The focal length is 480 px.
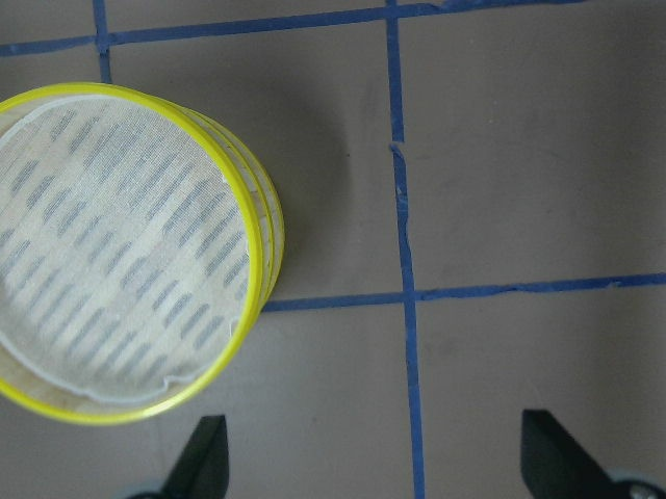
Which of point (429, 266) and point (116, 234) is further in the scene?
point (429, 266)

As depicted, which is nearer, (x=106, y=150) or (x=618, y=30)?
(x=106, y=150)

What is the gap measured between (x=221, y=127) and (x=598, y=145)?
30.8cm

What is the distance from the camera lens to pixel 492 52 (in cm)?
39.4

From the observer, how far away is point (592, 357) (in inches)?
16.86

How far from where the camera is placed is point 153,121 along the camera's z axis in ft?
1.044

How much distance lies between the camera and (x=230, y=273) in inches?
13.34

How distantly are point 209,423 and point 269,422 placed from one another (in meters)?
0.331

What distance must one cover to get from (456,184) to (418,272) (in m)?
0.083

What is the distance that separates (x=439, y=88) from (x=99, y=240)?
0.948 ft

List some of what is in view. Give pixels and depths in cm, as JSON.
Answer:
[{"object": "steamer", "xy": [253, 225], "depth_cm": 29.3}]

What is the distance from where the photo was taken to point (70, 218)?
1.102 ft

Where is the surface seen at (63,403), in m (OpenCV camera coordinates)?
(-0.184, 0.106, 0.320)

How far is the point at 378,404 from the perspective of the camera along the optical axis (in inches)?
17.36

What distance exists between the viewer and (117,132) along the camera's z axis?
1.055 ft

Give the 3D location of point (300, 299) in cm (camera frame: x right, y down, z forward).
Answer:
(-3.5, 4.8, 42.9)

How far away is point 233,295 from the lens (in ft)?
1.117
